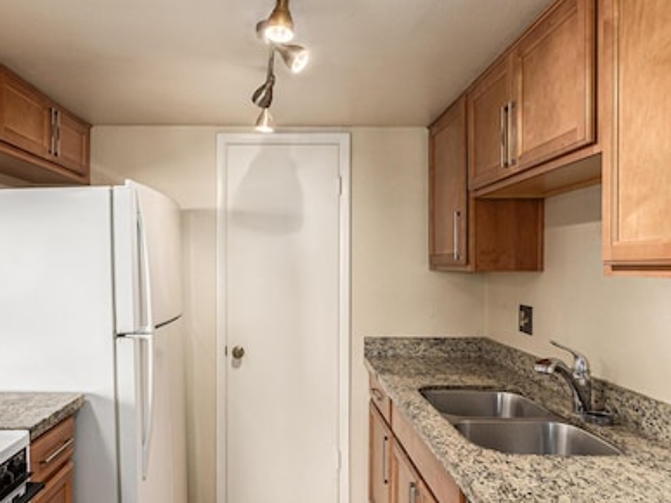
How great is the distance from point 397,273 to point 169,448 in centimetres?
156

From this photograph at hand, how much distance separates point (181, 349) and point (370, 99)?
1589 millimetres

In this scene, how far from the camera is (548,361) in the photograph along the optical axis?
1965 mm

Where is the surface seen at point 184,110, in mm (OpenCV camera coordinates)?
(-780, -720, 2642)

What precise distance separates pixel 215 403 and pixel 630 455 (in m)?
2.09

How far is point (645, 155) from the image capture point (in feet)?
4.12

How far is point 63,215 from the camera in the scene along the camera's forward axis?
1922 millimetres

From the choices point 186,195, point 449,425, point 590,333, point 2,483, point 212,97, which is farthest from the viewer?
point 186,195

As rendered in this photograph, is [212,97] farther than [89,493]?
Yes

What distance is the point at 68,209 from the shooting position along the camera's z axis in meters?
1.92

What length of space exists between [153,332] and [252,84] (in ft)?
3.73

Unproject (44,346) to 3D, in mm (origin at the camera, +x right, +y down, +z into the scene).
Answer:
(-1126, 365, 1908)

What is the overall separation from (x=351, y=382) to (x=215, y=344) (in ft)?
2.66

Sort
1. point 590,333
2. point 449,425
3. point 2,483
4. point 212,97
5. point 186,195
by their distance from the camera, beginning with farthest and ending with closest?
1. point 186,195
2. point 212,97
3. point 590,333
4. point 449,425
5. point 2,483

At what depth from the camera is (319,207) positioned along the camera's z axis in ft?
9.97

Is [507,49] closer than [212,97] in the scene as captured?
Yes

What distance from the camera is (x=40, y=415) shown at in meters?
1.63

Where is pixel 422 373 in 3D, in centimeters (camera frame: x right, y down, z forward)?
(41, 60, 259)

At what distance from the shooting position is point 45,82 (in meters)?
2.18

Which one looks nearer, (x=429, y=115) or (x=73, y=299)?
(x=73, y=299)

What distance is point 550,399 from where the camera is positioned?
212 cm

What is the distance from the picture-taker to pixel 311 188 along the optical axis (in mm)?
3038

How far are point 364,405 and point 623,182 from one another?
2059mm
